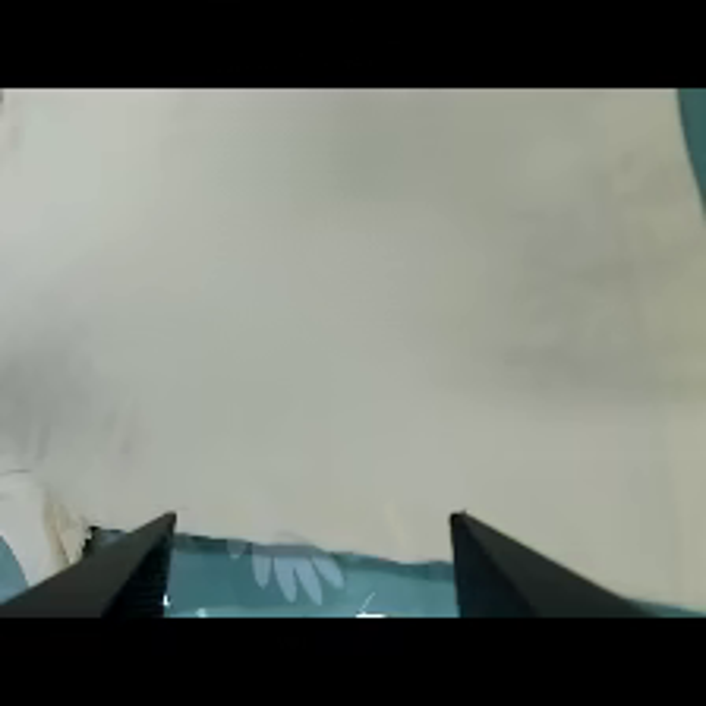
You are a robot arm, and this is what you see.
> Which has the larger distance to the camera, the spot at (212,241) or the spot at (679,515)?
the spot at (212,241)
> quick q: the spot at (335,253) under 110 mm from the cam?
no
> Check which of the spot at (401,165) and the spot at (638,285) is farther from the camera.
the spot at (401,165)
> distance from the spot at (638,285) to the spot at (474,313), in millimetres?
52 mm
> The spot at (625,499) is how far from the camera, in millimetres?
211 mm
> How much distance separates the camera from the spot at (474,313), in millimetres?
233 mm
